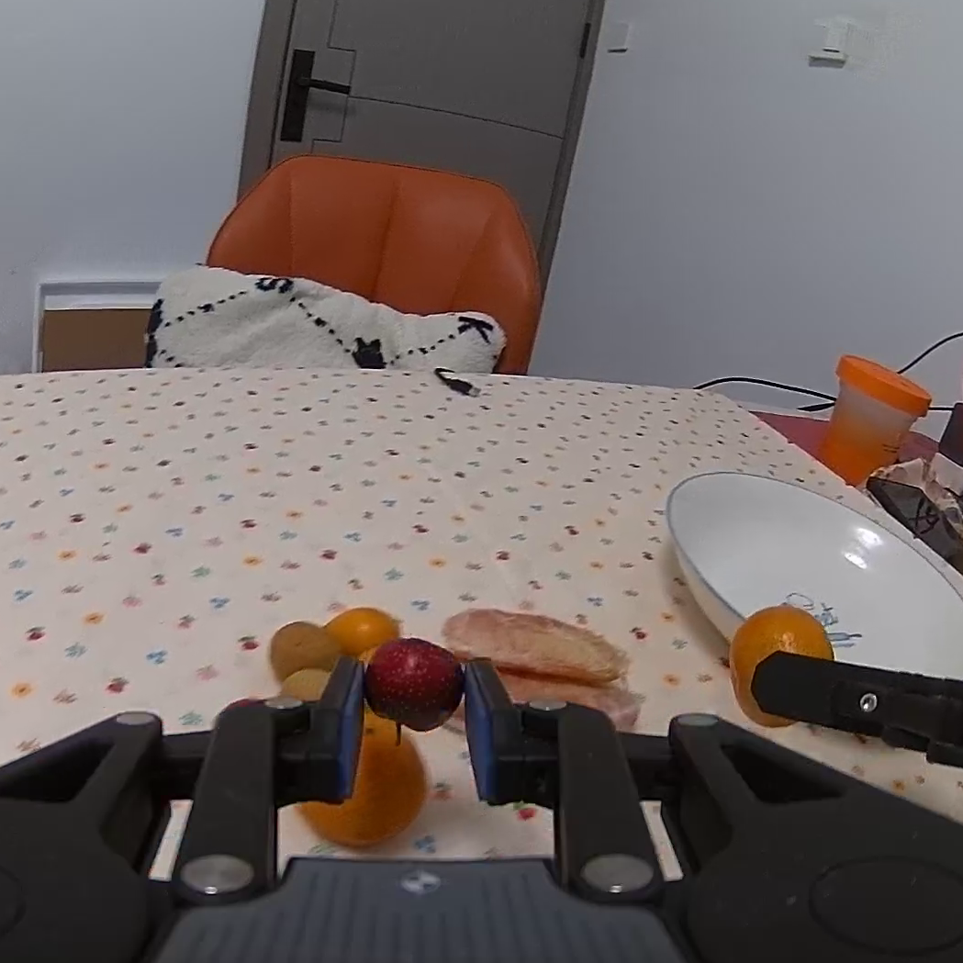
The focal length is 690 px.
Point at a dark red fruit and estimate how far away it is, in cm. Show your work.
Location: (412, 679)
Endpoints: (398, 723), (430, 642)
Size in pixels = √((430 - 398)² + (723 - 642)²) = 87 px
Real size ≈ 1.9 cm
Depth = focal length × real size / size in pixels = 690 × 1.9 / 87 = 15.1 cm
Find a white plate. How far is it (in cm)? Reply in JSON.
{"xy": [754, 539], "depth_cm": 38.6}
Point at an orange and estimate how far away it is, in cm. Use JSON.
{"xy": [774, 630], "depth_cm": 18.8}
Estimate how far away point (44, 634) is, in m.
0.244
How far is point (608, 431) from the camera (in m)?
0.533
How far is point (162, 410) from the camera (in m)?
0.438
